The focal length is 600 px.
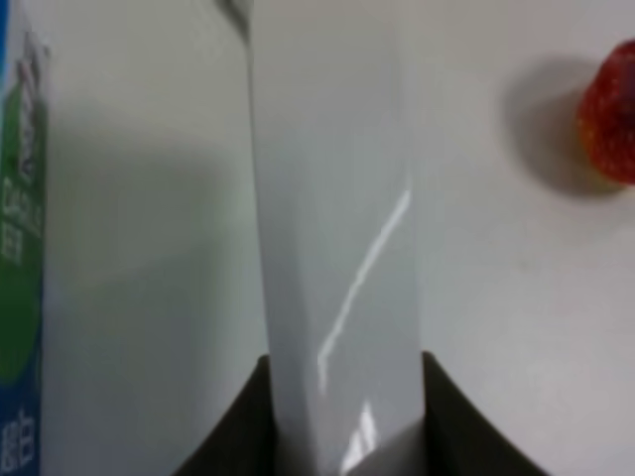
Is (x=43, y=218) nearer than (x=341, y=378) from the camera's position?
No

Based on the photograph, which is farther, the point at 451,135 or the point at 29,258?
the point at 451,135

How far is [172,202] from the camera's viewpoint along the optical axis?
0.22 meters

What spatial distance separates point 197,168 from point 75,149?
0.142 feet

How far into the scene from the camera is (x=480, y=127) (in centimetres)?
25.6

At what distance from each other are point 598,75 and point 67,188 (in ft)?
0.69

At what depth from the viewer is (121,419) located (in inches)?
8.04

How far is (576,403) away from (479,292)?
5.7cm

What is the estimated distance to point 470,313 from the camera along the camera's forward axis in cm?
23.9

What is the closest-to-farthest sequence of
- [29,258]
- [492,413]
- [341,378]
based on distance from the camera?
[341,378] → [29,258] → [492,413]

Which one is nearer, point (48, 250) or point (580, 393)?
point (48, 250)

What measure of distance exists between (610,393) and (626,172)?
88mm

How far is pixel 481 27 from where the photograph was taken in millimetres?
266

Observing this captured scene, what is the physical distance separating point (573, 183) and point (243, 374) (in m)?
0.16

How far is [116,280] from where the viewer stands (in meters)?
0.21

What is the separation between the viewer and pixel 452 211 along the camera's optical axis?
0.807 ft

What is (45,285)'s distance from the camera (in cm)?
20.9

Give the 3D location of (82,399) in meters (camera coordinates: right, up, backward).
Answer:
(-0.078, -0.055, -0.203)

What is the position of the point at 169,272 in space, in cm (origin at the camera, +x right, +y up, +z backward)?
(-5.3, -1.4, -21.8)

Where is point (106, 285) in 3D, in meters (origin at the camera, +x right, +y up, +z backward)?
(-0.073, -0.018, -0.213)

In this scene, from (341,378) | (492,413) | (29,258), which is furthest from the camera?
(492,413)

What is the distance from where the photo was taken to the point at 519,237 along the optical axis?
0.817 feet

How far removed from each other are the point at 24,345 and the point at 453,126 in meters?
0.18
